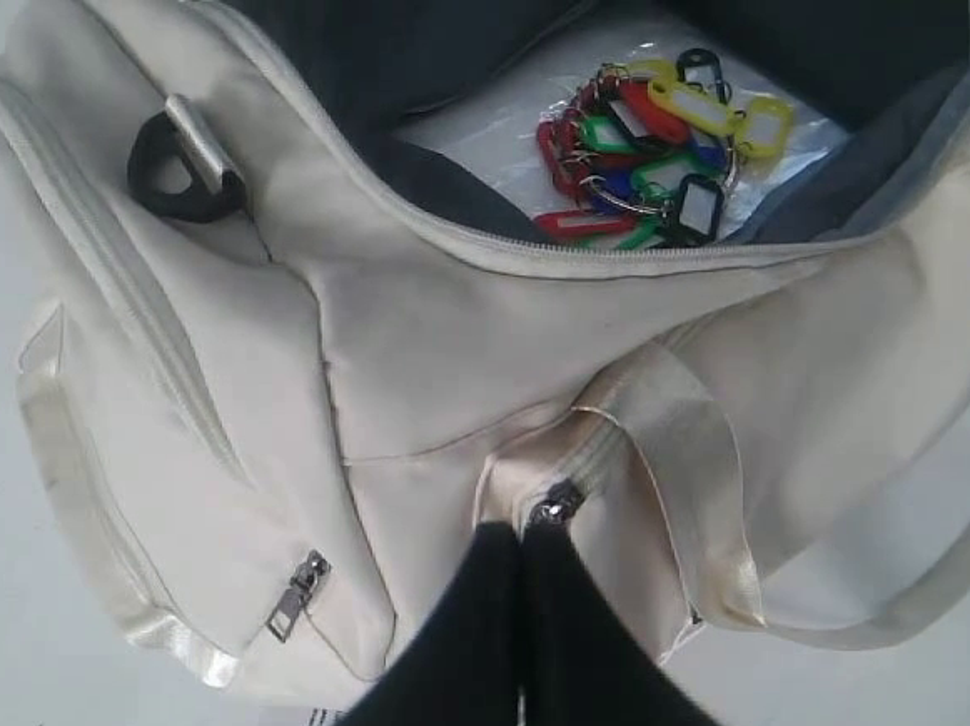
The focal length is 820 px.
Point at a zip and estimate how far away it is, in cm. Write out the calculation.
Pixel: (80, 212)
Endpoints: (98, 287), (141, 259)
Size in the image = √((141 - 98)² + (287 - 259)²) = 51 px
Real size ≈ 1.2 cm
Distance from the camera = focal length · real size / size in the image = 820 · 1.2 / 51 = 19.3 cm
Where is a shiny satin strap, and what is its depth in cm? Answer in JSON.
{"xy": [648, 393], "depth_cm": 25.2}
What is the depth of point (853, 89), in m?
0.404
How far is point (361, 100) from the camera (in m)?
0.392
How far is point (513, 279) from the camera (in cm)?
23.4
